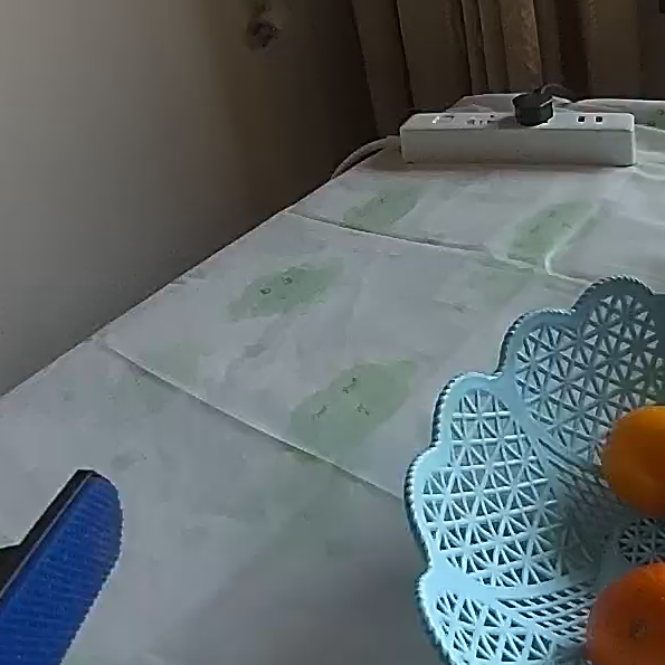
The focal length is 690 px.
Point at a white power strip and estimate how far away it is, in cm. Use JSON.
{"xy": [467, 135], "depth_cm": 52.5}
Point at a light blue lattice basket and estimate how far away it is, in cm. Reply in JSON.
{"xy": [518, 519], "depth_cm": 20.9}
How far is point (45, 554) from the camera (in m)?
0.08
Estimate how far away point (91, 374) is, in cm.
34.7
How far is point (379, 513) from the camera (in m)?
0.24
